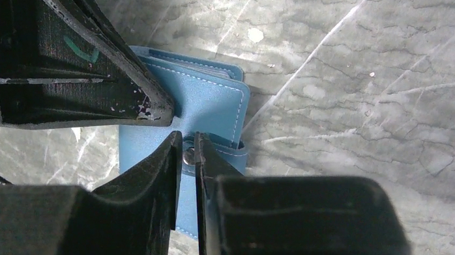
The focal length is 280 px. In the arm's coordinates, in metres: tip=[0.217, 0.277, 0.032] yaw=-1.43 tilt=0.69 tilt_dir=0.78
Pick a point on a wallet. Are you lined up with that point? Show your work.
Wallet: pixel (208, 90)
Where the gripper would land if it went straight down: (194, 133)
Error right in the picture ~ 0.009 m
Error up in the picture ~ 0.026 m
Picture right, in the arm's axes = (cos(yaw), sin(yaw)) = (cos(-1.43), sin(-1.43)) = (0.140, -0.990)
Picture up, in the arm's axes = (-sin(yaw), cos(yaw)) = (0.990, 0.140)
Move = error right * picture right + error up * picture up = 0.009 * (0.140, -0.990) + 0.026 * (0.990, 0.140) = (0.027, -0.005) m
New position = tip + move = (0.217, 0.277) + (0.027, -0.005) = (0.244, 0.272) m
Length of the move = sqrt(0.027**2 + (-0.005)**2) = 0.027 m
Lined up (within 0.02 m)? 0.027 >= 0.02, so no
